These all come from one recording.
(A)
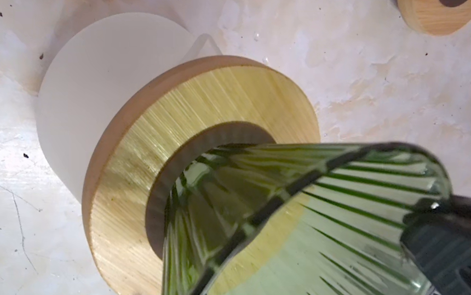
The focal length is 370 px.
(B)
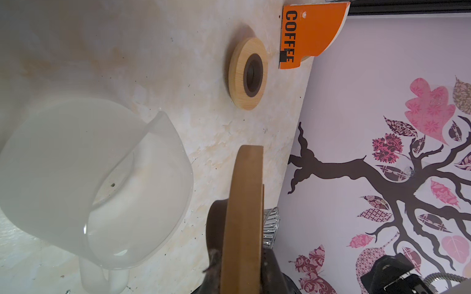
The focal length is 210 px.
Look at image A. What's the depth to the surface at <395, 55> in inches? 13.0 in
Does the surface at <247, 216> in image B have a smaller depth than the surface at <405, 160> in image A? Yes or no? yes
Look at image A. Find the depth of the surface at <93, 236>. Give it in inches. 4.4 in
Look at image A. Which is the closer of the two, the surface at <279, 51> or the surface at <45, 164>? the surface at <45, 164>
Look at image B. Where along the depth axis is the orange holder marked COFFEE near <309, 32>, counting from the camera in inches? 15.7 in
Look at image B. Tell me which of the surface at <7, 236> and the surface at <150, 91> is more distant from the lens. the surface at <150, 91>
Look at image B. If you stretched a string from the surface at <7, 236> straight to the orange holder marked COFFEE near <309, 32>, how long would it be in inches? 18.7 in
